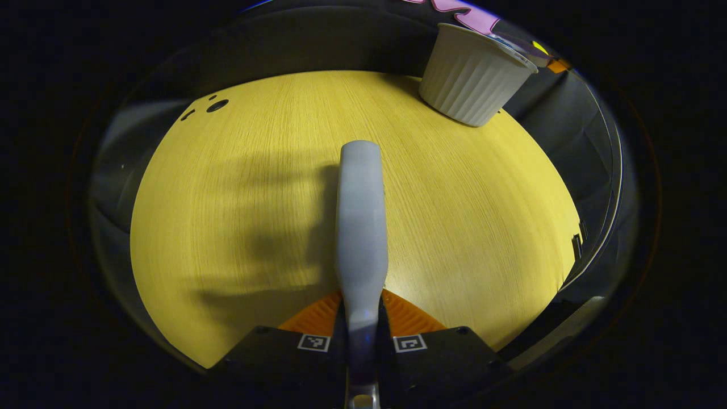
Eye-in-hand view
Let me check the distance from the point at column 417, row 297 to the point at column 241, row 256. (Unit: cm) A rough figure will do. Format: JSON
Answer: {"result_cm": 18}
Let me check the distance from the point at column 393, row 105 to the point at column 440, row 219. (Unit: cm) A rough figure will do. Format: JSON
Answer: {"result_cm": 24}
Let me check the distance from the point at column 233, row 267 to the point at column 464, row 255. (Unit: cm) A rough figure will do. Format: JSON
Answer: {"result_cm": 25}
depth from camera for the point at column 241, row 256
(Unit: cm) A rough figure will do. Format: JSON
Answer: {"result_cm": 14}
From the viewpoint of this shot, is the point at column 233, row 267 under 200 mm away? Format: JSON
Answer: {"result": true}
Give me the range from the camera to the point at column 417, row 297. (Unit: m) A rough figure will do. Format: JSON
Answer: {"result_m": 0.15}
